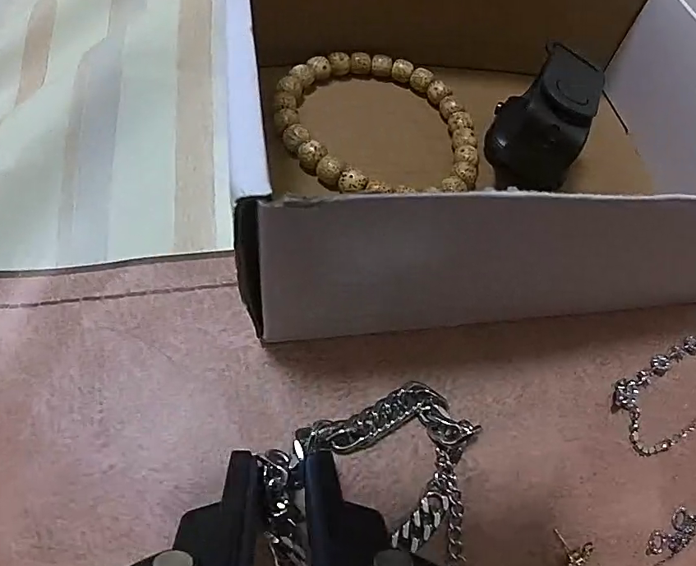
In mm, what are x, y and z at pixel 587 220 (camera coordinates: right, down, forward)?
(50, -14, 97)

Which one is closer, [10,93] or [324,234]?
[324,234]

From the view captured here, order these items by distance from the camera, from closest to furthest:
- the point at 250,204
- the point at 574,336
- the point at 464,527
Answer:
the point at 250,204
the point at 464,527
the point at 574,336

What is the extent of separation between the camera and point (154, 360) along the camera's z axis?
133mm

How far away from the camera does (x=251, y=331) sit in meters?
0.141

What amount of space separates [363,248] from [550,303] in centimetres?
7.6

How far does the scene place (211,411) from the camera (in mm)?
129

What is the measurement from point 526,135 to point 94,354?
5.45 inches

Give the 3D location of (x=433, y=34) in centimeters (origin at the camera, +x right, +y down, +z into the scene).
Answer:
(3.7, -10.0, 18.5)

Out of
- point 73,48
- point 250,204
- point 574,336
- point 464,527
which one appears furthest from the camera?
point 73,48

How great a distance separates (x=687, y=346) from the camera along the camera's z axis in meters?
0.161

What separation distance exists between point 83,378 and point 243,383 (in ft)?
0.153

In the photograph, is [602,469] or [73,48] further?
[73,48]

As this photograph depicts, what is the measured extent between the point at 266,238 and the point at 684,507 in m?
0.164

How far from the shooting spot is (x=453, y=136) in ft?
0.586

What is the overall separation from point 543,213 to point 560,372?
0.251 feet

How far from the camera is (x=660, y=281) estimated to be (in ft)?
0.462

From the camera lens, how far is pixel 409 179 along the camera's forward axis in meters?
0.170

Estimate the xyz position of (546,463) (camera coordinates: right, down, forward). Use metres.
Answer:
(0.061, 0.052, 0.136)

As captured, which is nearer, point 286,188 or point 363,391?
point 363,391

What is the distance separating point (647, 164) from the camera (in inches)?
7.72

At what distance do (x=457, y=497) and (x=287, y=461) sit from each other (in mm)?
48

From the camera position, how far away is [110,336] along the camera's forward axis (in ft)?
0.438
